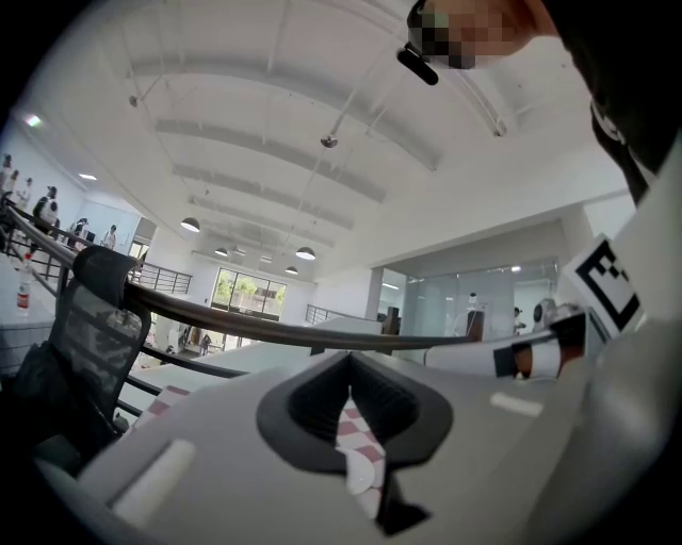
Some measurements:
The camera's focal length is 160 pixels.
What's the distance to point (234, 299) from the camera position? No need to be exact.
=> 4.9 meters
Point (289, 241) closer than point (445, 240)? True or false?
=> False
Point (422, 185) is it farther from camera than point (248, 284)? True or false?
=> False
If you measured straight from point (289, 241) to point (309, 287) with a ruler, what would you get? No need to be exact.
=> 1.8 meters
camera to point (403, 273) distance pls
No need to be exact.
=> 4.3 meters
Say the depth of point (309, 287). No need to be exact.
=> 5.6 meters
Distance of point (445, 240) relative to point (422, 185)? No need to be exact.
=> 1.2 meters
